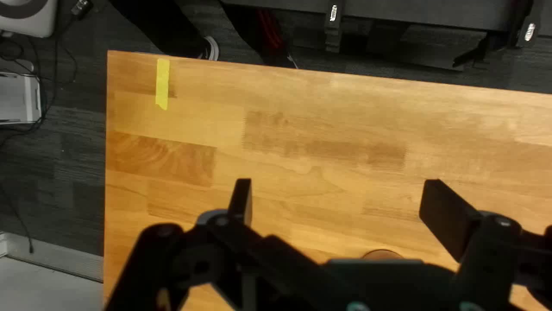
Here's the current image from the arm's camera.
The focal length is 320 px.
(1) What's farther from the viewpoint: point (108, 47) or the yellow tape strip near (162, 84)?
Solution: That would be point (108, 47).
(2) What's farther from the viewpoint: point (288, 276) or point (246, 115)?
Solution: That would be point (246, 115).
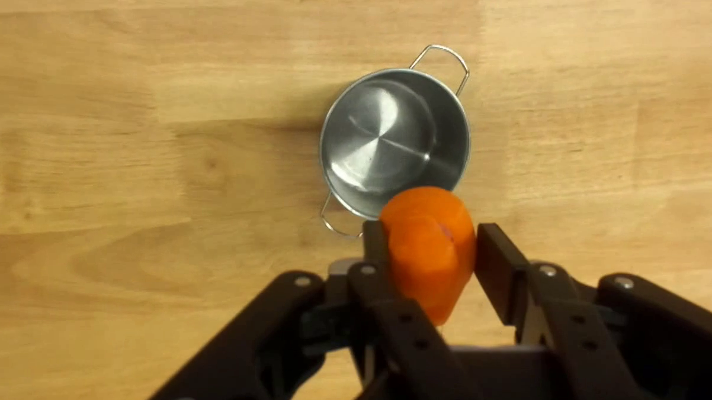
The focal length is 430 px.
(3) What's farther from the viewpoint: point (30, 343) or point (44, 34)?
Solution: That would be point (30, 343).
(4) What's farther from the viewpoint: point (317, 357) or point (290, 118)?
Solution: That would be point (290, 118).
